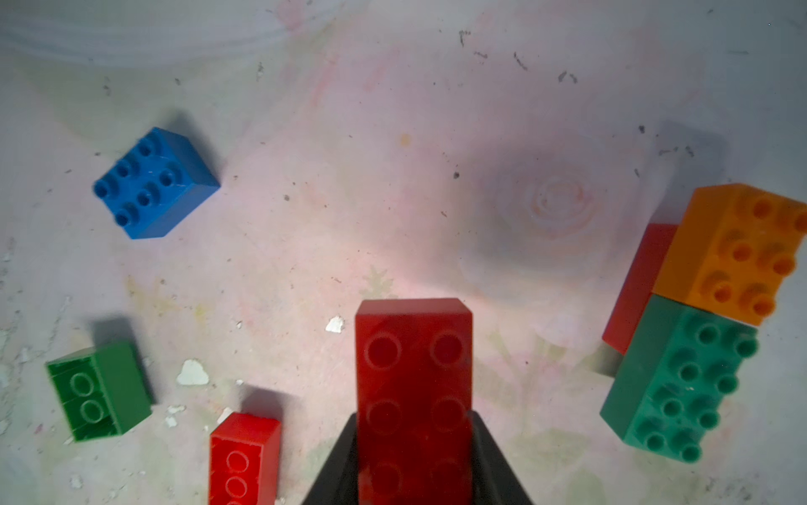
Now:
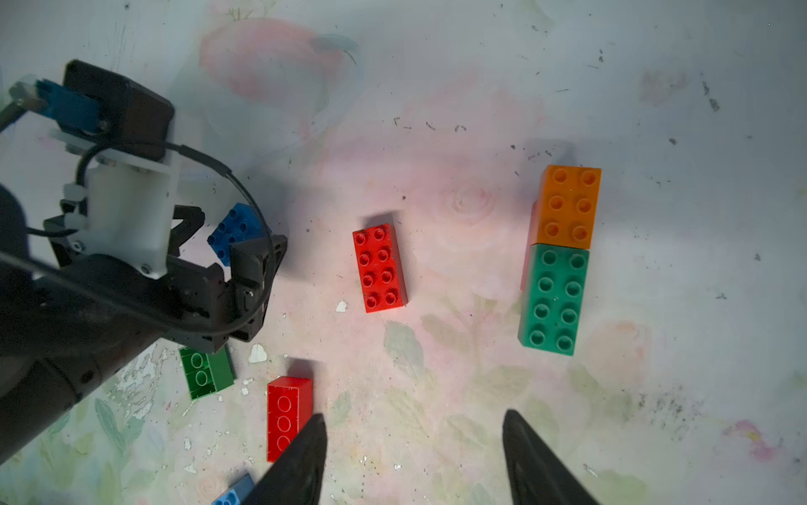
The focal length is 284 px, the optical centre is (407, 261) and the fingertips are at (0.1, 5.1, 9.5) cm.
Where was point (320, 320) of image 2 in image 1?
[299, 339]
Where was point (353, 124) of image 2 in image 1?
[386, 24]
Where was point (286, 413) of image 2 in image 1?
[239, 474]
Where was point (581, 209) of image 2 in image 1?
[774, 268]
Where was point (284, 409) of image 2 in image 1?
[237, 469]
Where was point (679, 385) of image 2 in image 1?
[756, 473]
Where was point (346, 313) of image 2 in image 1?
[342, 335]
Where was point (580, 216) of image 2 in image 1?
[770, 278]
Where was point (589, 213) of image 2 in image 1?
[783, 276]
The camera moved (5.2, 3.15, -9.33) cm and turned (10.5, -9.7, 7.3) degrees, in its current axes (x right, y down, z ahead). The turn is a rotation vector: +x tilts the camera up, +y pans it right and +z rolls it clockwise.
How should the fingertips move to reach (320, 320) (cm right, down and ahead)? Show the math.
In image 1: (299, 339)
Lens distortion: small
With the camera's turn undone = (299, 339) rotated by (-10.5, 9.7, -7.3) degrees = (360, 404)
Parallax in y = 404 - 320 = 84 px
Pixels from centre = 404 - 261 = 143 px
Depth = (focal length · move down - pixels from centre · move ahead) / parallax = (284 · 3.15 - 143 · (-9.33)) / 84 = (894.6 - (-1334.19)) / 84 = 2228.79 / 84 = 26.5 cm
Right of the camera ≈ -8.1 cm
Down from the camera ≈ 5.1 cm
Offset = (right, down, depth) - fingertips = (-8.1, 5.1, 26.5) - (0.1, 5.1, 9.5) = (-8.2, 0.0, 17.0) cm
Would closing now pinch that exact spot? no
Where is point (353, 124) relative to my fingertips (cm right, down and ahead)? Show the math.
In image 1: (386, 24)
Lens distortion: small
With the camera's turn undone = (386, 24) rotated by (-10.5, 9.7, -7.3) degrees = (411, 103)
Parallax in x = 411 - 353 = 58 px
Pixels from centre = 411 - 407 = 4 px
Depth = (focal length · move right - pixels from centre · move ahead) / parallax = (284 · 5.2 - 4 · (-9.33)) / 58 = (1476.8 - (-37.32)) / 58 = 1514.12 / 58 = 26.1 cm
Right of the camera ≈ -5.0 cm
Down from the camera ≈ -11.8 cm
Offset = (right, down, depth) - fingertips = (-5.0, -11.8, 26.1) - (0.1, 5.1, 9.5) = (-5.1, -16.9, 16.6) cm
Would closing now pinch that exact spot? no
